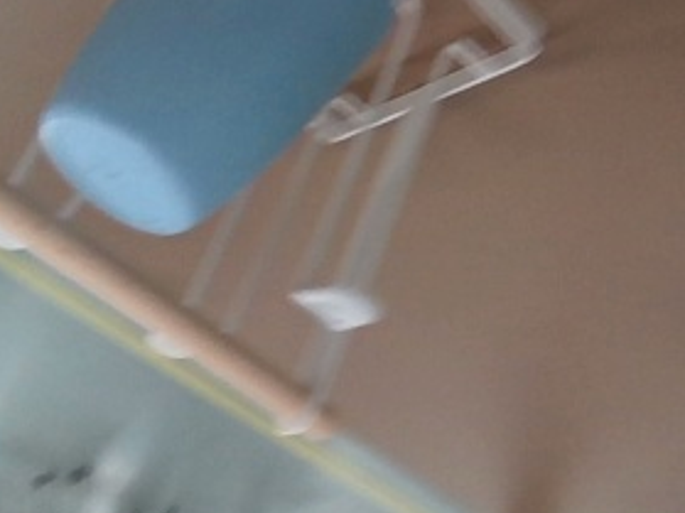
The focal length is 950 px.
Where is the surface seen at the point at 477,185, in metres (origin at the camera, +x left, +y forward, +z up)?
(-0.069, 0.481, 0.037)

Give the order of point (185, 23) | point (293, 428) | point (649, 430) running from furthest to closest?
point (649, 430) > point (293, 428) > point (185, 23)

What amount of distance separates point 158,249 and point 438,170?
0.254 meters

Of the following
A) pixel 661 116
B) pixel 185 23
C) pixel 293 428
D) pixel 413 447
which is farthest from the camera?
pixel 413 447

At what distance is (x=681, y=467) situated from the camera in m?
0.676

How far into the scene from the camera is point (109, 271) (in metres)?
0.311

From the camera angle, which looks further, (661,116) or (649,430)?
(649,430)

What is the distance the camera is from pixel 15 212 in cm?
29.6

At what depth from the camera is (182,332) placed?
0.327m

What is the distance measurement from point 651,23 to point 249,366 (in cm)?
19.9

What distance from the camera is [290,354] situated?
2.402 feet

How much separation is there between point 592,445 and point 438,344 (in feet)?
0.503

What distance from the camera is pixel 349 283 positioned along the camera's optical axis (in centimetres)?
31.7

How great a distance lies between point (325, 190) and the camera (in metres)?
0.525

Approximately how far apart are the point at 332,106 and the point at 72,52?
0.483ft

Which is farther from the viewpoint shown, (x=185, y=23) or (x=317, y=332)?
(x=317, y=332)

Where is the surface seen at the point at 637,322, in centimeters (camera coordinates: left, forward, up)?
(-16.9, 53.6, -3.8)

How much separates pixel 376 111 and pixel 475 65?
6.3 cm

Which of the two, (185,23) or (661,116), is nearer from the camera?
(185,23)

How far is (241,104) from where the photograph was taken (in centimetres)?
28.1

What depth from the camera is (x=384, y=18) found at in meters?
0.329

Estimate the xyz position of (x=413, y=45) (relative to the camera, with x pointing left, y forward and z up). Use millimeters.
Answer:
(-31, 411, 92)

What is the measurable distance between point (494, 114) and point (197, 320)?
0.584 ft
